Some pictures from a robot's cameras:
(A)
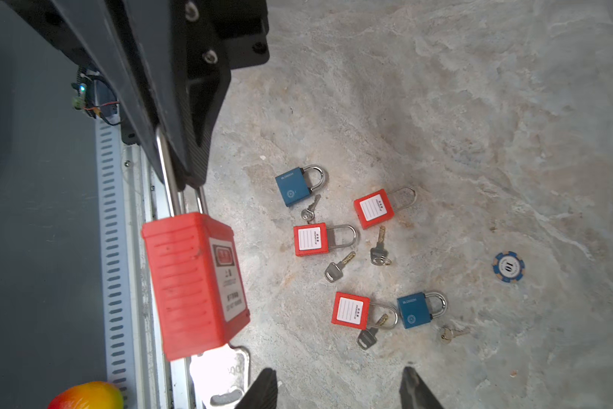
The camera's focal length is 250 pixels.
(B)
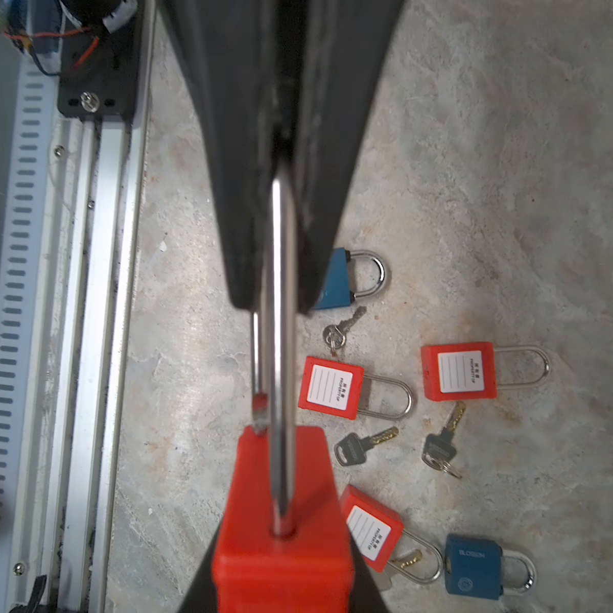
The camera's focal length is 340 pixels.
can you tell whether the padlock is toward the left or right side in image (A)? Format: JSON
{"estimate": "left"}
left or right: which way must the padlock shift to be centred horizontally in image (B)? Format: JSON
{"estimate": "left"}
